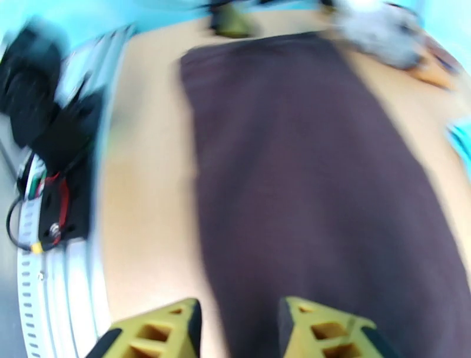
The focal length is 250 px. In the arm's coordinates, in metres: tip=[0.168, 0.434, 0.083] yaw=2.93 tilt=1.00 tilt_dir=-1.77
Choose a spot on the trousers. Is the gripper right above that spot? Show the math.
Trousers: at (306, 176)
Going straight down, the gripper lands at: (247, 312)
Gap right in the image ≈ 0.048 m
Gap up in the image ≈ 0.100 m
Image right, in the arm's axes = (cos(yaw), sin(yaw)) = (cos(2.93), sin(2.93)) = (-0.978, 0.210)
Image up, in the arm's axes = (-sin(yaw), cos(yaw)) = (-0.210, -0.978)
Move = gap right × image right + gap up × image up = 0.048 × (-0.978, 0.210) + 0.100 × (-0.210, -0.978) = (-0.068, -0.088) m
New position = tip + move = (0.168, 0.434) + (-0.068, -0.088) = (0.100, 0.346) m
Distance to move = √((-0.068)² + (-0.088)²) = 0.111 m
Lined up (within 0.02 m)? 0.111 ≥ 0.02, so no
